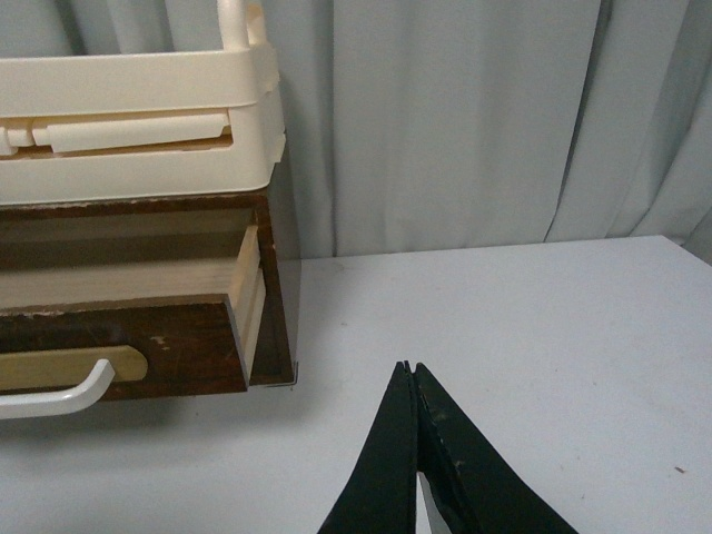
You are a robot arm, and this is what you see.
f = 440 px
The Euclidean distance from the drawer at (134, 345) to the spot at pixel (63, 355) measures 4 cm.
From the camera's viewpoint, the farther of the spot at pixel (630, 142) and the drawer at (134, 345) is the spot at pixel (630, 142).
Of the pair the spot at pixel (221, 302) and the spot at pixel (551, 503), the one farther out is the spot at pixel (551, 503).
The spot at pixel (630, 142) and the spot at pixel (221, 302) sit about 63 cm from each other.
